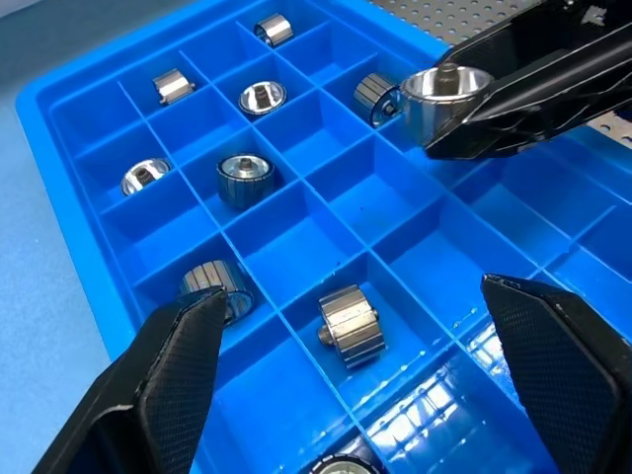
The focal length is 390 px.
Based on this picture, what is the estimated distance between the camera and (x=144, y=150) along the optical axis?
254 mm

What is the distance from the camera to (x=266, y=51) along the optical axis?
0.27 metres

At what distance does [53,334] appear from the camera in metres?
0.22

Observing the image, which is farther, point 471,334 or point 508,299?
point 471,334

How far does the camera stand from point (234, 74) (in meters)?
0.26

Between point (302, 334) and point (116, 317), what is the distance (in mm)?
87

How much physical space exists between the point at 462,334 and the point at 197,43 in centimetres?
25.4

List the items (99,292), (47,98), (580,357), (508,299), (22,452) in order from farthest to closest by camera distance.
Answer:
1. (47,98)
2. (22,452)
3. (99,292)
4. (508,299)
5. (580,357)

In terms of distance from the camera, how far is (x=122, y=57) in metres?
0.26

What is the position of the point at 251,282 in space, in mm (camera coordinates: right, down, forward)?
(-34, 23, 209)

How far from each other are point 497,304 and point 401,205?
14.0 cm

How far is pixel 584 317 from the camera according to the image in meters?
0.07

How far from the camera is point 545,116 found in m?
0.12

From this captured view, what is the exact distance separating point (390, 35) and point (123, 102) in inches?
7.20

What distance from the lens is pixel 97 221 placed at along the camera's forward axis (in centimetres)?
20.3

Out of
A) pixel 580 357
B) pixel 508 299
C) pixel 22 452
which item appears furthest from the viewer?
pixel 22 452

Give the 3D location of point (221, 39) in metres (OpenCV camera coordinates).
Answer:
(-0.067, -0.145, 0.279)

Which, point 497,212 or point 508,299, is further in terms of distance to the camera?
point 497,212

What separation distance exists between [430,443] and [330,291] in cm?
8.0

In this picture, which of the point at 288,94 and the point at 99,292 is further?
the point at 288,94

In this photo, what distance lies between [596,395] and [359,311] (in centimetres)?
11.7

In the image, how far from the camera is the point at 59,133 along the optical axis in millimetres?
238

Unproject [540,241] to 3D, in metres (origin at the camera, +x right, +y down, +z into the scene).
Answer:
(0.120, 0.001, 0.205)
